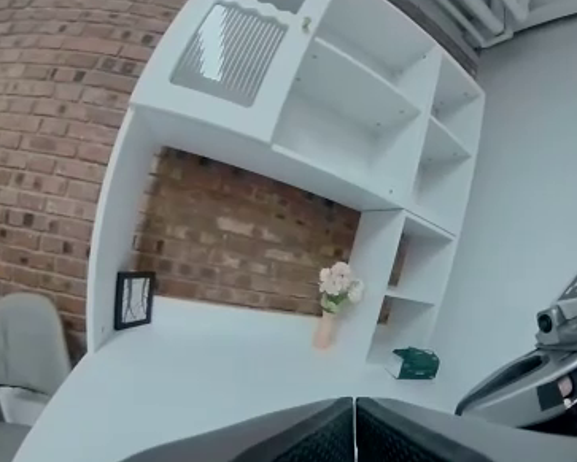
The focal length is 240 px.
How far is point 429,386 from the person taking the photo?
1.743 feet

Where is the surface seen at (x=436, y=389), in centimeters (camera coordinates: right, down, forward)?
(42.1, 46.7, 51.4)

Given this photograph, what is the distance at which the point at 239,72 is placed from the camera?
0.54m

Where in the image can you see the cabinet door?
[245,38]

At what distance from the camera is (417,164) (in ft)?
2.18

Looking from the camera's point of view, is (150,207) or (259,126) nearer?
(259,126)

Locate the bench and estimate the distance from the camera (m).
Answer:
(185, 367), 0.487 m

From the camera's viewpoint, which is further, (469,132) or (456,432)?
(469,132)

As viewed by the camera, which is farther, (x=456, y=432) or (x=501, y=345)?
(x=501, y=345)

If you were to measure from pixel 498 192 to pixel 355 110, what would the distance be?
787mm

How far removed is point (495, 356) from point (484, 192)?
2.651ft

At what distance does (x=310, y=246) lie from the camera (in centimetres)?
90.6

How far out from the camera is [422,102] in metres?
0.69

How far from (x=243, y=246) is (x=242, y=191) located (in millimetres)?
185

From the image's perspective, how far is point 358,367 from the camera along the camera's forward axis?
2.059 ft

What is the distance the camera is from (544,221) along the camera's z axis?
2.101ft

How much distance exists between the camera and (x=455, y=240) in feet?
2.40

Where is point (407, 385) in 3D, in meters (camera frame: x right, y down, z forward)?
(0.330, 0.445, 0.540)

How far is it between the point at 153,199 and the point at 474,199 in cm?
137.2
